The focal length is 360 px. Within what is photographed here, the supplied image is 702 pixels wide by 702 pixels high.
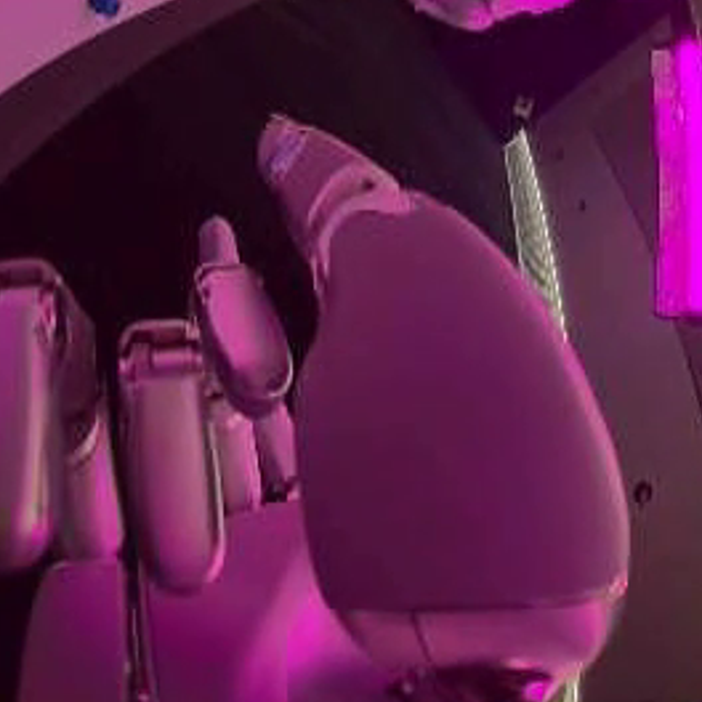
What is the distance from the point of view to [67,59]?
7.73 inches

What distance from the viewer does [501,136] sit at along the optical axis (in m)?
2.449

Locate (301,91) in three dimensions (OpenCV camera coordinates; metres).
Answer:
(-0.165, -0.730, 1.108)

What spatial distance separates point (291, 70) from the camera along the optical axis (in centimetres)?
109.4

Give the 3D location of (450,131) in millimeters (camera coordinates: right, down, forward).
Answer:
(607, -1017, 1894)

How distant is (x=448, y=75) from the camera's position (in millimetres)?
2184

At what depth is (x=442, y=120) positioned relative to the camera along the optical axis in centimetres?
186.3

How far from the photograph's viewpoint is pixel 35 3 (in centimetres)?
12.3

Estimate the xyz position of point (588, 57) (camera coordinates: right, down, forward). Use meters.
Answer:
(1.809, -1.643, 1.934)

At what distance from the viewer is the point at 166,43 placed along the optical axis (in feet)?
1.139

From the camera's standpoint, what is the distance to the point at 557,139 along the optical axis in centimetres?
205.4

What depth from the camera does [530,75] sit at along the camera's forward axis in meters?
2.171

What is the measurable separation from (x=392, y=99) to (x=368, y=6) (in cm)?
65.8
